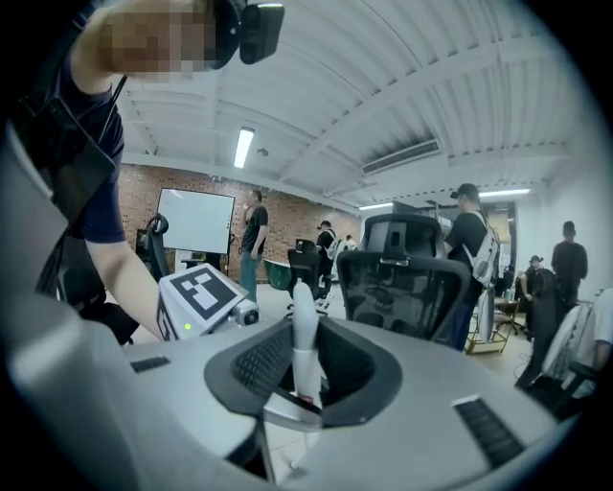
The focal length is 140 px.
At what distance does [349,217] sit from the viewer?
5.040 meters

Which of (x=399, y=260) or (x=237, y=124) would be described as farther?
(x=237, y=124)

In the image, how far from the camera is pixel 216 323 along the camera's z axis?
0.111 meters

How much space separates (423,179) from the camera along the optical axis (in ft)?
8.657

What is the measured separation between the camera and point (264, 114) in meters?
1.678

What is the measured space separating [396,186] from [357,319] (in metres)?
3.846

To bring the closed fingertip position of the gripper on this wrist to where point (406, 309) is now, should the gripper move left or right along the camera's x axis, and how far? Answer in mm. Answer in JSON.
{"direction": "right", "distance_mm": 395}

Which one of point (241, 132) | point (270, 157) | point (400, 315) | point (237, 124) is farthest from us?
point (270, 157)

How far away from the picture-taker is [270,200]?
362.2 centimetres

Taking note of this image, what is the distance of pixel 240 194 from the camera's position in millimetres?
3229

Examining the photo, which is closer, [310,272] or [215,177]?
[310,272]

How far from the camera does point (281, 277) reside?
329.6cm

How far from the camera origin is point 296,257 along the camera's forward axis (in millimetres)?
1891

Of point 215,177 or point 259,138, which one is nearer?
point 259,138

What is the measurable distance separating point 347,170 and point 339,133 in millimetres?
1351

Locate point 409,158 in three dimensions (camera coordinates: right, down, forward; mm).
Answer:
(1599, -1315, 1753)

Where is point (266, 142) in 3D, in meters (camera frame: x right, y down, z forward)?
(-0.722, -1.903, 2.337)

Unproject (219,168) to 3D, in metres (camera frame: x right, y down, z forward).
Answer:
(-2.016, -1.790, 2.898)

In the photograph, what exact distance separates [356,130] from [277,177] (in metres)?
2.351

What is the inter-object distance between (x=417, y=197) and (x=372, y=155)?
2.293 metres

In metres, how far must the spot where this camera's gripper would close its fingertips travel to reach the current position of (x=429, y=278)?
0.503

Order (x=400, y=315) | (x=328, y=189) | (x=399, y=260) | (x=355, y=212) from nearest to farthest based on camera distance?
(x=399, y=260) < (x=400, y=315) < (x=328, y=189) < (x=355, y=212)

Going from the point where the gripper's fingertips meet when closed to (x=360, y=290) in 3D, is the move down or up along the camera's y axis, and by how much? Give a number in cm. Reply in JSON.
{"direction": "down", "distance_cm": 14.5}

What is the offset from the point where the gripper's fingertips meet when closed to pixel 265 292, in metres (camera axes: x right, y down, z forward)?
(-0.870, 1.006, 2.958)

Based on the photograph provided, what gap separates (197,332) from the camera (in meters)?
0.093

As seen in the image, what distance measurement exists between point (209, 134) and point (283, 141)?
52.36 inches

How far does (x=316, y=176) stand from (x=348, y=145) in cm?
140.7
